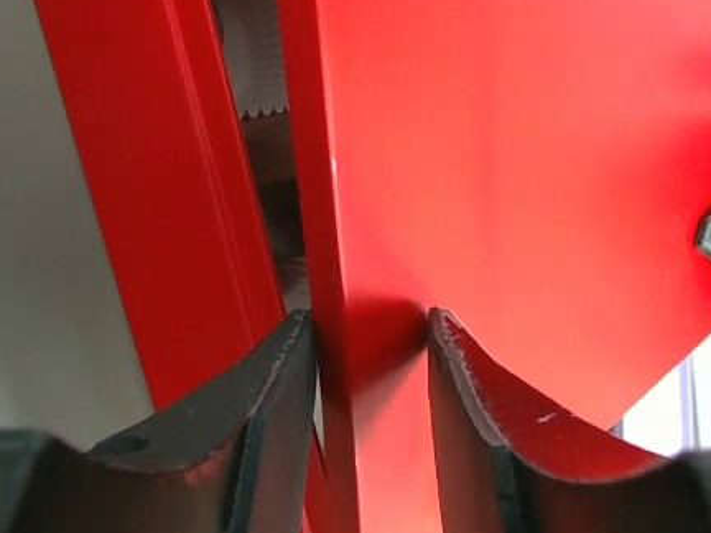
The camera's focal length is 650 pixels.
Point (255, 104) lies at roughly 8.3 in from the camera.
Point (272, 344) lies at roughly 4.7 in from the camera.
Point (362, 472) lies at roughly 5.5 in from the camera.
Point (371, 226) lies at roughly 5.1 in from the camera.
